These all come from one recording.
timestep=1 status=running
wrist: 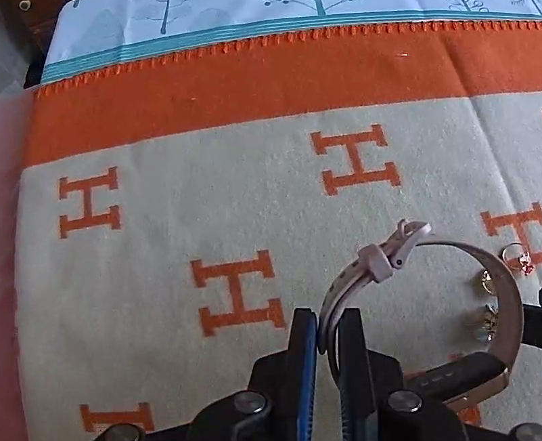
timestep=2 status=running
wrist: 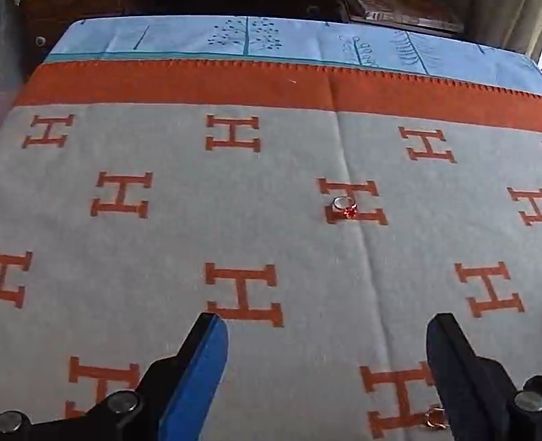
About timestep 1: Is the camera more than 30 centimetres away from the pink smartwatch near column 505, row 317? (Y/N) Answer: N.
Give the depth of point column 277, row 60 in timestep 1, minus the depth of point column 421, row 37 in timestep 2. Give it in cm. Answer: -22.1 centimetres.
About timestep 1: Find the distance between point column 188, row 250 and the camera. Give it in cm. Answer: Around 24.1 centimetres.
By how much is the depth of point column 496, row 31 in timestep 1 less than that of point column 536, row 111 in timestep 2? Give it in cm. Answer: 14.0 centimetres.
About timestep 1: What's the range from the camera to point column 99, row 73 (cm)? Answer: Around 29.5 centimetres.
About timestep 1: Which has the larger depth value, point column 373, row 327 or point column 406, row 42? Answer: Point column 406, row 42.
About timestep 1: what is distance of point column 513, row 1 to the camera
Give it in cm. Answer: Around 30.0 centimetres.
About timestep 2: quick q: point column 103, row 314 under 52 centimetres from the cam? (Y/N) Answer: Y.
